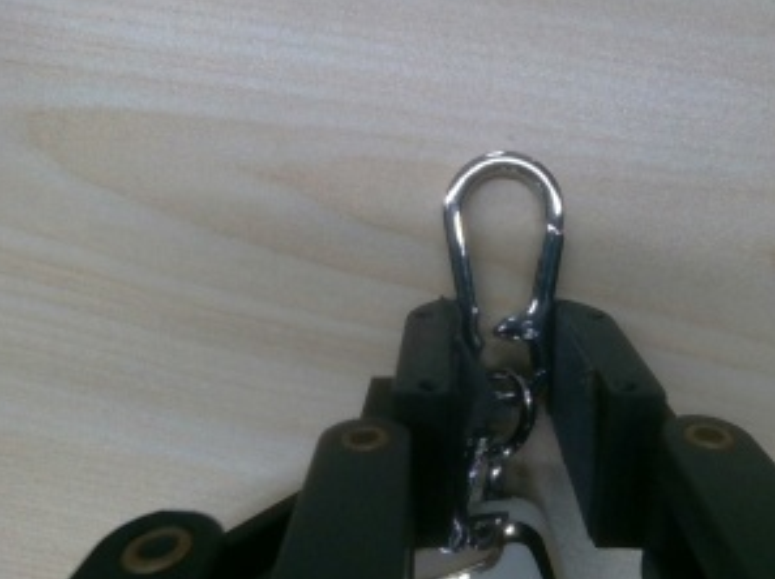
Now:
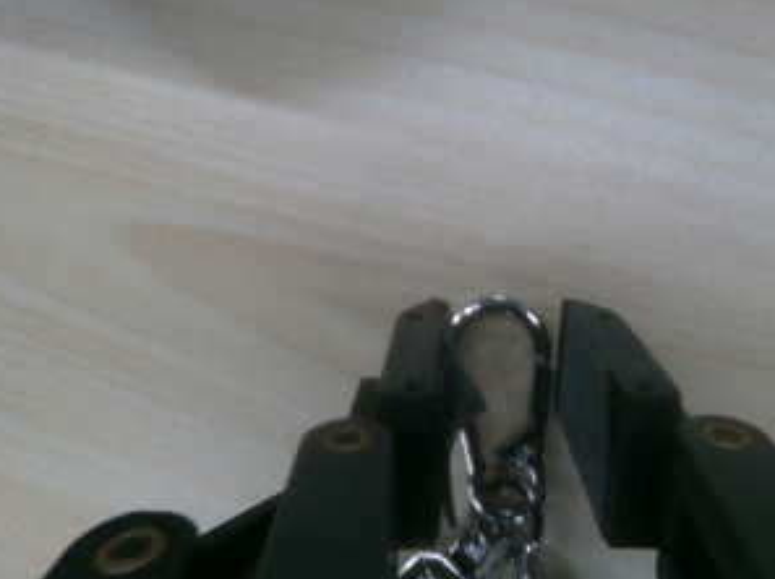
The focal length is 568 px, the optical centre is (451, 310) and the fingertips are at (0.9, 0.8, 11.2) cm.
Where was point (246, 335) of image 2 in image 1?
[172, 224]
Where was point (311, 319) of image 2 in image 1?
[244, 198]
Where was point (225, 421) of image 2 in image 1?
[164, 326]
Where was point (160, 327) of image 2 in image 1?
[76, 229]
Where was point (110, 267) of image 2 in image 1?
[11, 166]
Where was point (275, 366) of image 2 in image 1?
[211, 257]
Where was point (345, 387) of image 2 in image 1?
[292, 269]
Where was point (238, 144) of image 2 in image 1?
[131, 5]
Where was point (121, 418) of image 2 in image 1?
[46, 337]
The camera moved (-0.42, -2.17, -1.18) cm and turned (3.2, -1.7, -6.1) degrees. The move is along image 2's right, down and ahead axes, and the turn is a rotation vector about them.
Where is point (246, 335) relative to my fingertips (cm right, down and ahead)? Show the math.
Same point in image 1: (172, 224)
Lens distortion: small
Corrected for the turn = (172, 224) rotated by (-3.2, 1.7, 6.1) degrees = (204, 230)
Disparity in y = 230 - 335 = -105 px
Pixels from centre = 230 - 310 = -80 px
Depth = (focal length * move down - pixels from centre * move ahead) / disparity = (568 * (-2.17) - (-80) * (-1.18)) / (-105) = (-1232.56 - 94.4) / (-105) = -1326.96 / (-105) = 12.6 cm
Right of the camera = (x - centre x) * depth / focal length = (246 - 451) * 12.6 / 568 = -4.5 cm
Down from the camera = (y - centre y) * depth / focal length = (335 - 310) * 12.6 / 568 = 0.6 cm
Offset = (right, down, depth) - fingertips = (-4.5, 0.6, 12.6) - (0.9, 0.8, 11.2) = (-5.4, -0.2, 1.4) cm
Is that point where the fingertips would close? no
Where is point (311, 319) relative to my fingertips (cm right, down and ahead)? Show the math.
Same point in image 1: (244, 198)
Lens distortion: small
Corrected for the turn = (244, 198) rotated by (-3.2, 1.7, 6.1) degrees = (276, 212)
Disparity in y = 212 - 319 = -107 px
Pixels from centre = 212 - 310 = -98 px
Depth = (focal length * move down - pixels from centre * move ahead) / disparity = (568 * (-2.17) - (-98) * (-1.18)) / (-107) = (-1232.56 - 115.64) / (-107) = -1348.2 / (-107) = 12.6 cm
Right of the camera = (x - centre x) * depth / focal length = (311 - 451) * 12.6 / 568 = -3.1 cm
Down from the camera = (y - centre y) * depth / focal length = (319 - 310) * 12.6 / 568 = 0.2 cm
Offset = (right, down, depth) - fingertips = (-3.1, 0.2, 12.6) - (0.9, 0.8, 11.2) = (-4.0, -0.6, 1.4) cm
Is that point where the fingertips would close? maybe
